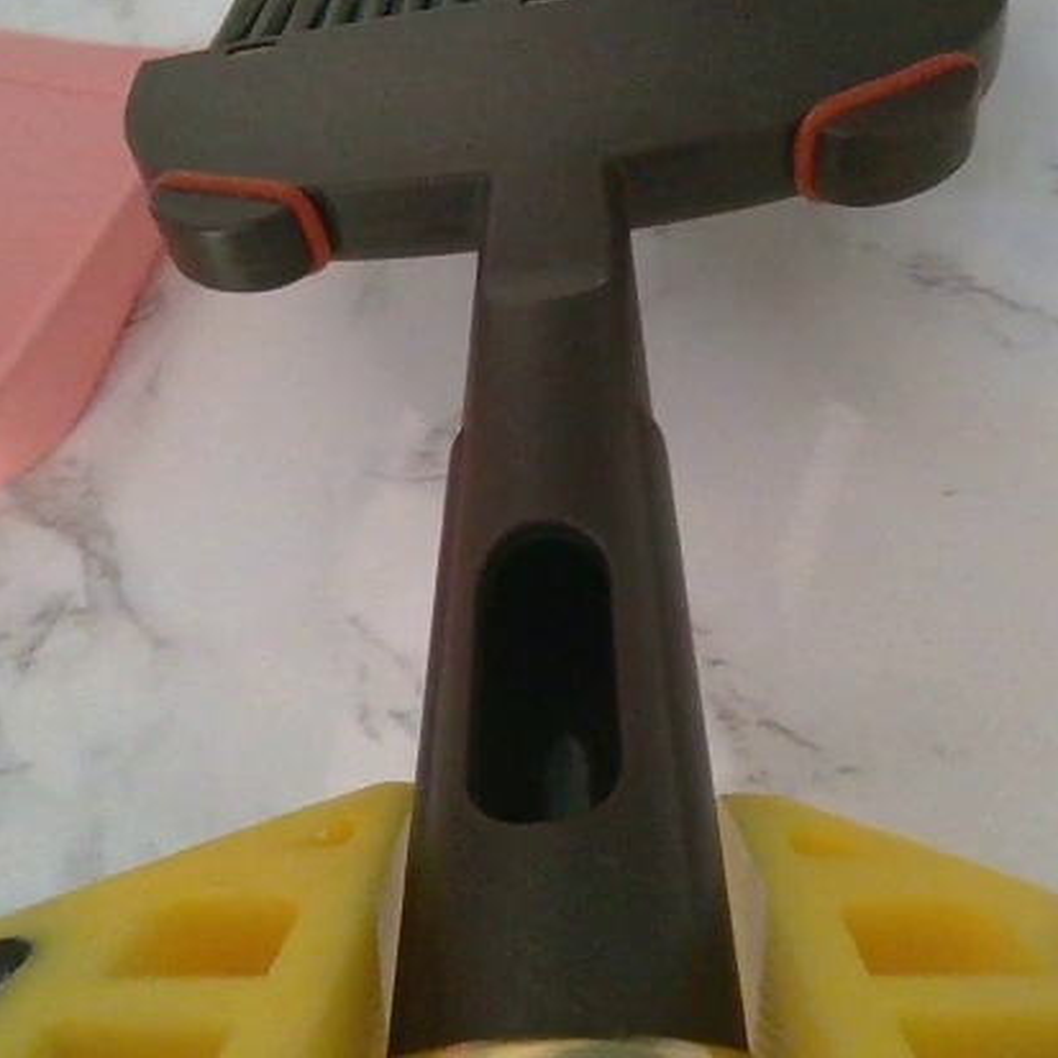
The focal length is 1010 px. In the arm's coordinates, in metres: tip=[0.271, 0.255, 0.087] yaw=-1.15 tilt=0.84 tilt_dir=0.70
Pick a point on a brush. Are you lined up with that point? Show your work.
Brush: at (569, 85)
Where the gripper would land if lowered straight down: (574, 840)
Error right in the image ≈ -0.008 m
Error up in the image ≈ 0.109 m
Image right, in the arm's axes = (cos(yaw), sin(yaw)) = (cos(-1.15), sin(-1.15)) = (0.408, -0.913)
Image up, in the arm's axes = (-sin(yaw), cos(yaw)) = (0.913, 0.408)
Move = error right * image right + error up * image up = -0.008 * (0.408, -0.913) + 0.109 * (0.913, 0.408) = (0.096, 0.052) m
Goal = tip + move = (0.271, 0.255) + (0.096, 0.052) = (0.367, 0.307) m
Length of the move = sqrt(0.096^2 + 0.052^2) = 0.109 m
Lined up (within 0.02 m)? 0.109 >= 0.02, so no
